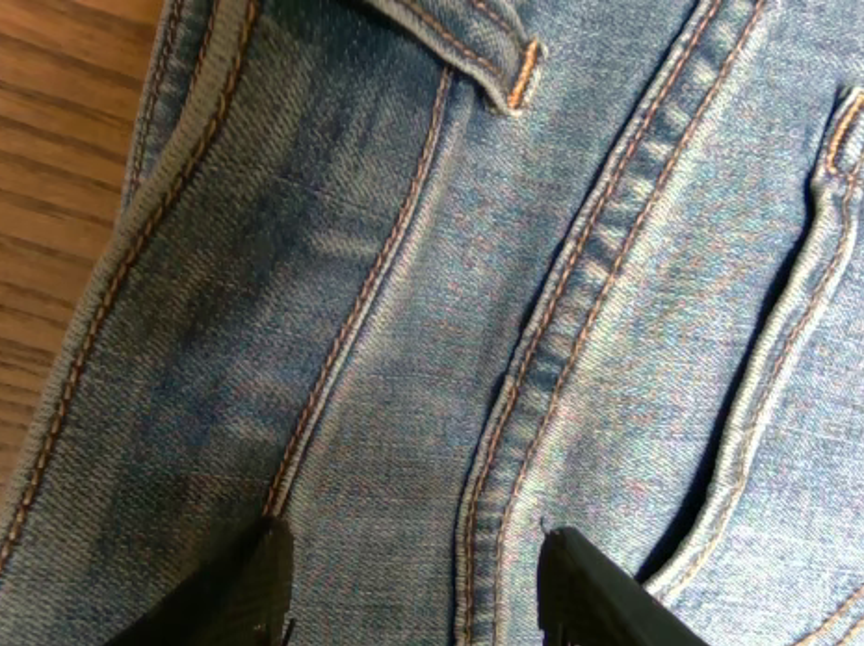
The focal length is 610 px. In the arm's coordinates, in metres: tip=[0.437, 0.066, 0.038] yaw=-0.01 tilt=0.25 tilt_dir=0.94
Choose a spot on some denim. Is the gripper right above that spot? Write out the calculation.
Denim: at (556, 266)
Where the gripper would land: (394, 461)
Gap right in the image ≈ 0.034 m
Gap up in the image ≈ 0.039 m
Image right, in the arm's axes = (cos(yaw), sin(yaw)) = (cos(-0.01), sin(-0.01)) = (1.000, -0.010)
Image up, in the arm's axes = (-sin(yaw), cos(yaw)) = (0.010, 1.000)
Move = gap right × image right + gap up × image up = 0.034 × (1.000, -0.010) + 0.039 × (0.010, 1.000) = (0.034, 0.039) m
New position = tip + move = (0.437, 0.066) + (0.034, 0.039) = (0.471, 0.105) m
Distance to move = √(0.034² + 0.039²) = 0.052 m
Lined up (within 0.02 m)? 0.052 ≥ 0.02, so no
